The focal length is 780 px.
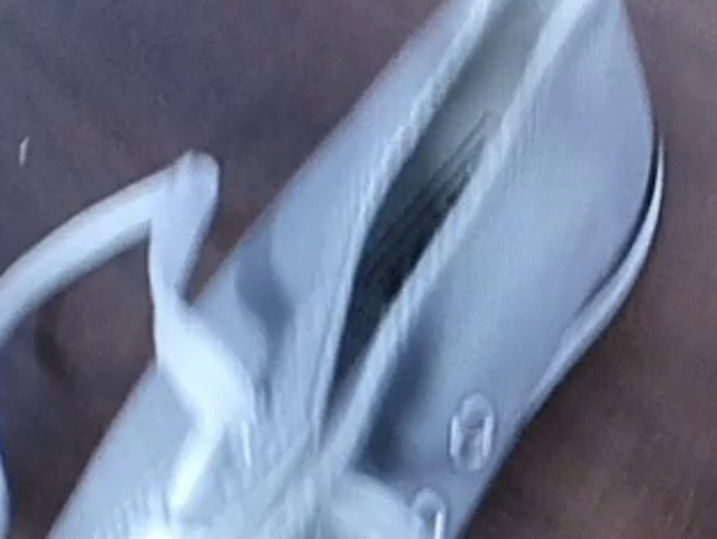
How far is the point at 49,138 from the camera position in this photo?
21.6cm

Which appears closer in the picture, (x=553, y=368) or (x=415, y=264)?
(x=415, y=264)

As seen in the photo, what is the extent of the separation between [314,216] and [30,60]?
15.3 centimetres

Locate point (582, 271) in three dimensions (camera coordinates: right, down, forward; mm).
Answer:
(40, 0, 135)

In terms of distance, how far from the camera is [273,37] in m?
0.205

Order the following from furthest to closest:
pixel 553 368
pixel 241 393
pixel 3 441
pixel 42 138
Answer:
pixel 42 138
pixel 3 441
pixel 553 368
pixel 241 393

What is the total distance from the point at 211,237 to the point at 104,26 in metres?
0.083

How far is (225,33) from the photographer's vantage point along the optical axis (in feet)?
0.688

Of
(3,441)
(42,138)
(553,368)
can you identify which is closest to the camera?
(553,368)

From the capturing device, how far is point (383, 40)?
7.74 inches

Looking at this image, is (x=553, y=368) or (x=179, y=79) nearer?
(x=553, y=368)

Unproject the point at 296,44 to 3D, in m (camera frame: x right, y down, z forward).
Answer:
(-0.017, -0.060, 0.202)

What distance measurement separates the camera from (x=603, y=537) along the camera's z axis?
0.496ft

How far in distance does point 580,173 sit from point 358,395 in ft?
0.176

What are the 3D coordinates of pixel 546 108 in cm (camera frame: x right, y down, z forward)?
(2.9, -2.6, 11.8)

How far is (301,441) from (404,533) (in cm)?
2.2

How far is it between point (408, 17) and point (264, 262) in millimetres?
100

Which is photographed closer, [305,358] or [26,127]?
[305,358]

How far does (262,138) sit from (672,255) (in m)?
0.104

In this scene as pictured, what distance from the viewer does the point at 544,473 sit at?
0.158 m

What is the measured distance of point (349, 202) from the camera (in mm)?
122

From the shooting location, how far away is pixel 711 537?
0.145 meters

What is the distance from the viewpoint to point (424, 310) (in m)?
0.117
